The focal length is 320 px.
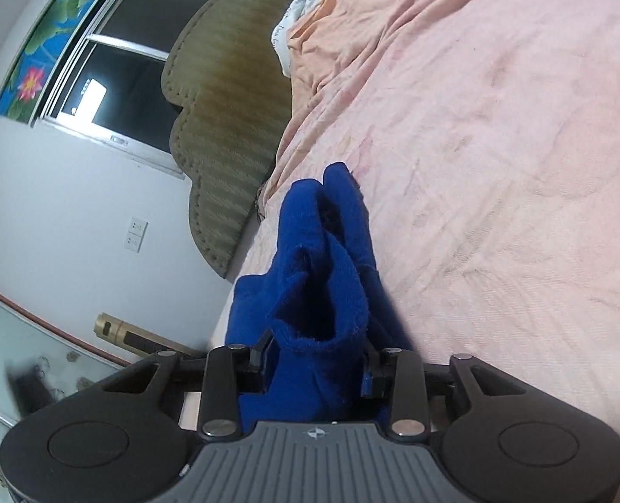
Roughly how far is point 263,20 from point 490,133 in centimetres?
167.3

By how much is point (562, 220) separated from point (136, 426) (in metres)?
0.128

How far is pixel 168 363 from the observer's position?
0.081m

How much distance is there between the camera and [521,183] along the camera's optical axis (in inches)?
4.01

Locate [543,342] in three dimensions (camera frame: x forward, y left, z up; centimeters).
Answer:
(7.3, -6.8, -2.6)

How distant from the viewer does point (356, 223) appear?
0.710 ft

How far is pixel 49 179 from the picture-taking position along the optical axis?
132.5 cm

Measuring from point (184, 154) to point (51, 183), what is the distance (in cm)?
83.9

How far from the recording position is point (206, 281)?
5.072 feet

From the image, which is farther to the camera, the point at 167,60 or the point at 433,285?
the point at 167,60

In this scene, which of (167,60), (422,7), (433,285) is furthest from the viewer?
(167,60)

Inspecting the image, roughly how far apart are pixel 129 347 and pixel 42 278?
76.5 centimetres

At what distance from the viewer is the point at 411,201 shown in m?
0.177

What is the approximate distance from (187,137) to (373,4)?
1.200 m

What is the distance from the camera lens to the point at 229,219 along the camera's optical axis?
1.499 meters

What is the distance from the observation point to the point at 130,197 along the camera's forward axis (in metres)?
1.434

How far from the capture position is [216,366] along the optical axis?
0.082 meters

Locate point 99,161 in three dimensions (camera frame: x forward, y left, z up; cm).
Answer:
(138.4, 110.4, 48.2)

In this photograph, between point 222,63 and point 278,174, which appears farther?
point 222,63

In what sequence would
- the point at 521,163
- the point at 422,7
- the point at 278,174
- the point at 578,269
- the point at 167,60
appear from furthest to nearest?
the point at 167,60, the point at 278,174, the point at 422,7, the point at 521,163, the point at 578,269

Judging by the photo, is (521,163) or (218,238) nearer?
(521,163)

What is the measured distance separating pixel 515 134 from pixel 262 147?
4.794 ft

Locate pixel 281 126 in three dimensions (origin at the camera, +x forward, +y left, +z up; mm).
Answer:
(1465, 136, 600)
